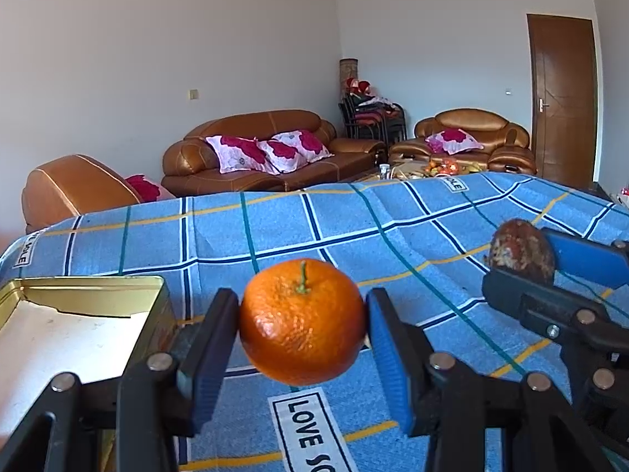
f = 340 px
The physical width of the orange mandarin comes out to 0.042 meters.
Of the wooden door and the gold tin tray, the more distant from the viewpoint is the wooden door.
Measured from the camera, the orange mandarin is 0.101 meters away.
